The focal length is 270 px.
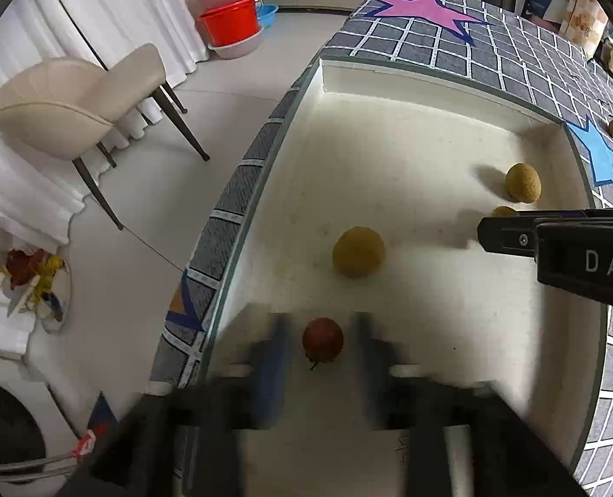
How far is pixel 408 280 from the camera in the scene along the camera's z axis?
13.1cm

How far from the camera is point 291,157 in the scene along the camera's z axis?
160 mm

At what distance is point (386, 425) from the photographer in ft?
0.21

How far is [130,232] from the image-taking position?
34.95 inches

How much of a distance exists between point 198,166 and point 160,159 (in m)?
0.24

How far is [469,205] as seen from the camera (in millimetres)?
141

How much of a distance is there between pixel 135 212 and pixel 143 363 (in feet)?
1.91

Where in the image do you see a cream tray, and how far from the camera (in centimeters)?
(406, 82), 16.3 centimeters

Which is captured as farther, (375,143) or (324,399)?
(375,143)

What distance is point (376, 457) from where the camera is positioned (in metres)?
0.10

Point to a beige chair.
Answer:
(73, 95)

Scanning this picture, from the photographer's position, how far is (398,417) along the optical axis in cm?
6.4

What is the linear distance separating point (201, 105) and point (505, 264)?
1.32 meters

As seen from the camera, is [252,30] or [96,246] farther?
[252,30]

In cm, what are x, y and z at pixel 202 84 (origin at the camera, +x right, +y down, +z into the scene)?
(-56.2, -86.7, 114.6)

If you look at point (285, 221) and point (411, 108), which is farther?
point (411, 108)

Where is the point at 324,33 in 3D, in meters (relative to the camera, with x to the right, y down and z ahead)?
(0.083, -1.258, 1.187)

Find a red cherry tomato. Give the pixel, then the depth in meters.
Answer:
[323, 338], 0.113 meters

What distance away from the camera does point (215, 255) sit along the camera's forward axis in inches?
6.28

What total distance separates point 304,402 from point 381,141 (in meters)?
0.17
